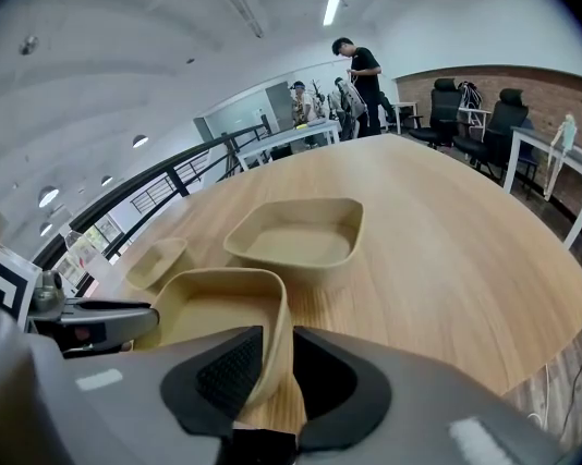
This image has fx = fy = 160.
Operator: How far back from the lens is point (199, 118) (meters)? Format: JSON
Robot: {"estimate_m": 4.49}
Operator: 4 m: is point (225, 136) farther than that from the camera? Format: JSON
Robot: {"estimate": false}
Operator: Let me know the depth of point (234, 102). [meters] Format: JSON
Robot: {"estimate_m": 4.66}
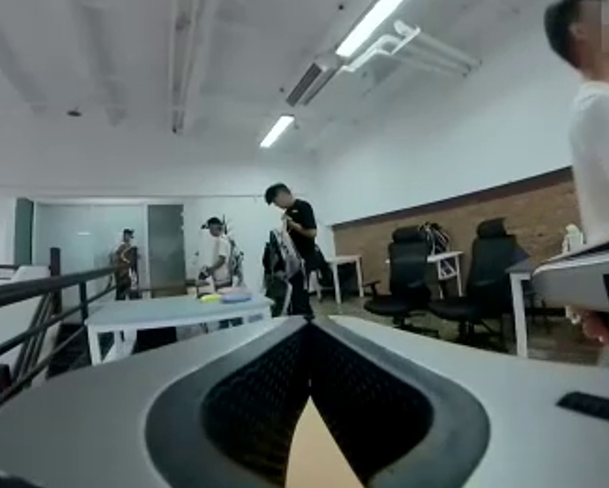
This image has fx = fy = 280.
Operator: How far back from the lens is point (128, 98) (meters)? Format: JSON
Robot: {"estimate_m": 3.49}
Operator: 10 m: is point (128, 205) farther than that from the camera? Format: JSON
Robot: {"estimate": false}
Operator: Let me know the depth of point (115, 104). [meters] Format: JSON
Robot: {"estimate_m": 3.53}
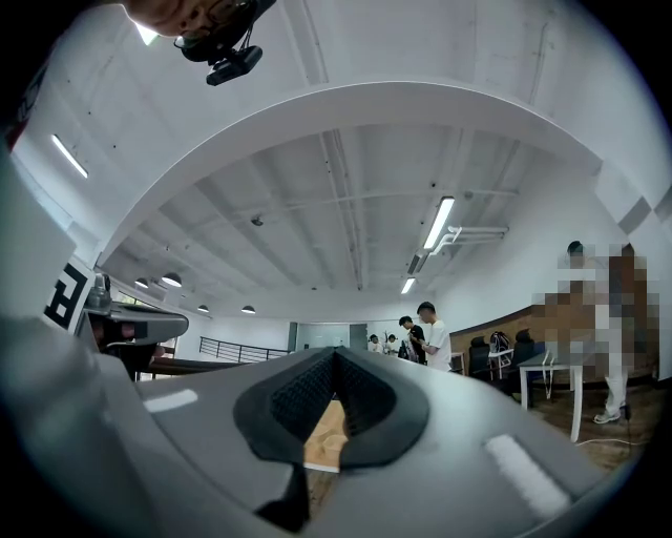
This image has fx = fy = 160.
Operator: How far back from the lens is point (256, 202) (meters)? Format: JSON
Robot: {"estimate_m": 2.60}
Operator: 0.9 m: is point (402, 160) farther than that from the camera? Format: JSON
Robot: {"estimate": true}
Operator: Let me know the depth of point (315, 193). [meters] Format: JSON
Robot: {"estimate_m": 2.48}
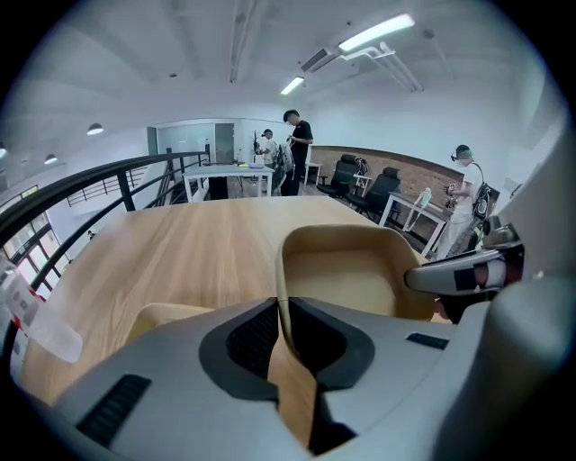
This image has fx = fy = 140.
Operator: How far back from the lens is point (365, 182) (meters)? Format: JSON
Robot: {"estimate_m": 2.77}
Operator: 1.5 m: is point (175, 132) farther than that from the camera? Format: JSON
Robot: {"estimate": true}
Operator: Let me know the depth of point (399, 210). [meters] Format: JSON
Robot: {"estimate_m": 1.96}
